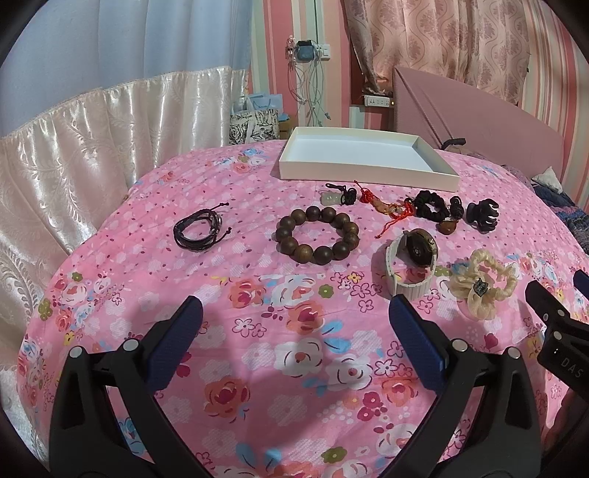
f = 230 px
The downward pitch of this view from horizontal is 41°.
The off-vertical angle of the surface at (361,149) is 88°.
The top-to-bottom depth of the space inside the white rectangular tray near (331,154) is 30mm.
